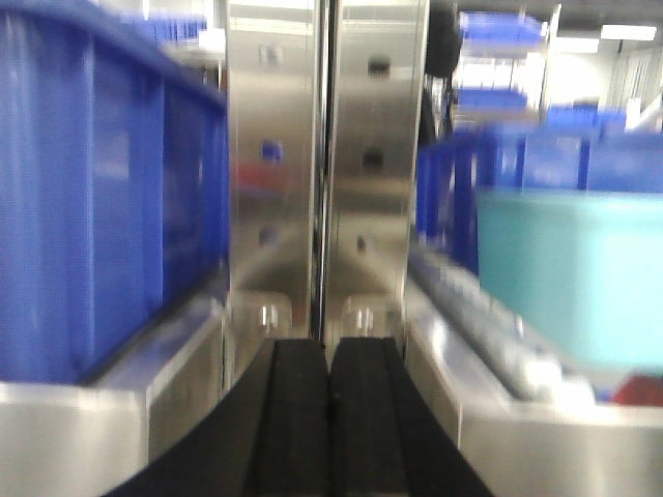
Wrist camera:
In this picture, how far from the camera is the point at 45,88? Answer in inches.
8.3 inches
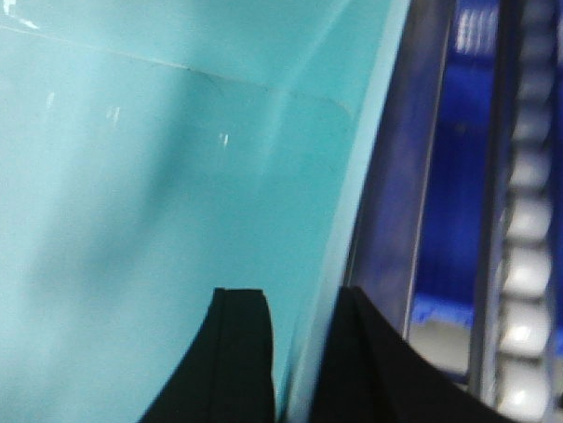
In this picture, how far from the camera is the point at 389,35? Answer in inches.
5.1 inches
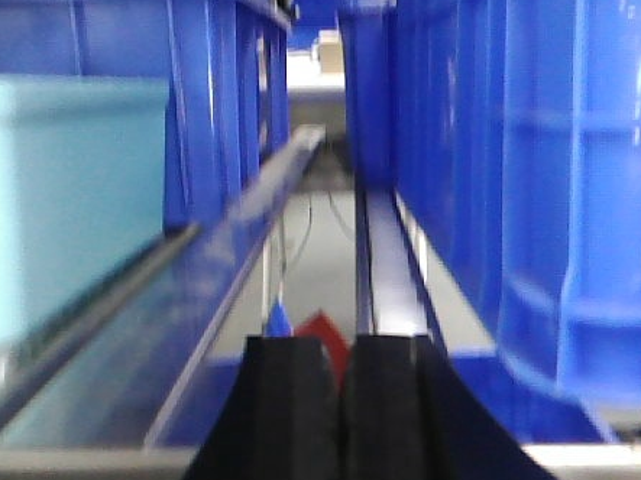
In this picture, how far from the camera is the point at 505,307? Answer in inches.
10.5 inches
